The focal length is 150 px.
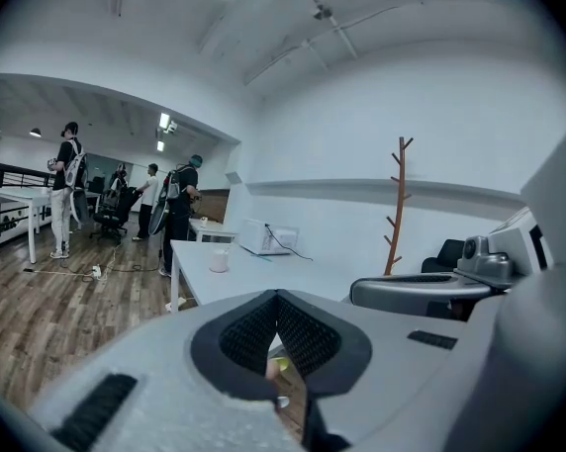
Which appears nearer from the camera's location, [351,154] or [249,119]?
[351,154]

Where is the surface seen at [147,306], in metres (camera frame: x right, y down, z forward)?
(-1.228, 0.765, 0.991)

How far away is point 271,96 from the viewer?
2.016 m

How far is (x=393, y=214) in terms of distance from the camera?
0.999 m

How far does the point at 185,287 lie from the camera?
59.94 inches

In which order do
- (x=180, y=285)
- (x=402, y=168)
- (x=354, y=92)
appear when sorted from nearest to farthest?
(x=402, y=168) < (x=354, y=92) < (x=180, y=285)

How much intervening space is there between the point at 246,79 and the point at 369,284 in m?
3.036

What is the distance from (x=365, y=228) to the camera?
113.1 centimetres

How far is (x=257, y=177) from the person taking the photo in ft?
6.363

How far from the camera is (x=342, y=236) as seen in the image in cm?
124.8

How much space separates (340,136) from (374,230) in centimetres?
88.7

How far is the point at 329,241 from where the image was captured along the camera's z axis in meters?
1.329

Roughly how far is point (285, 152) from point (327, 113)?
642 mm

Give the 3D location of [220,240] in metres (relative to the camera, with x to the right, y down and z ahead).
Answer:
(-1.055, 0.258, 2.390)

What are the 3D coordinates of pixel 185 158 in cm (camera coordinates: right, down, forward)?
(-351.4, -242.3, 447.8)

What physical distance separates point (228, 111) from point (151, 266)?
2.543 metres

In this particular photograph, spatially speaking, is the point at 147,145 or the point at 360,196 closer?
the point at 360,196

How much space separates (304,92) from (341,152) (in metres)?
1.197

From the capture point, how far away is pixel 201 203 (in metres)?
3.858

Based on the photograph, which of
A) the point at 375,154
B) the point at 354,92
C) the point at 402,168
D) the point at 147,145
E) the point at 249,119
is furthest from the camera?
the point at 147,145

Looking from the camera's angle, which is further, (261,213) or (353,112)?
(261,213)

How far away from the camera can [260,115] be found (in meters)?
2.148

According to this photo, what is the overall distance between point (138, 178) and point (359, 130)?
5840mm
